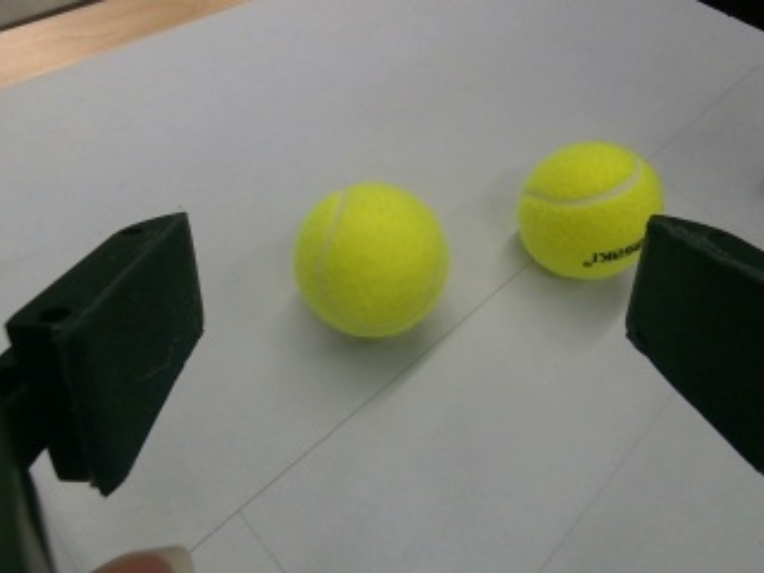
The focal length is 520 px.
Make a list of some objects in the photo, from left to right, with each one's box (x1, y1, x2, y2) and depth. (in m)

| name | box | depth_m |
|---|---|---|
| yellow tennis ball | [294, 184, 449, 337] | 0.196 |
| yellow tennis ball | [518, 141, 664, 279] | 0.229 |

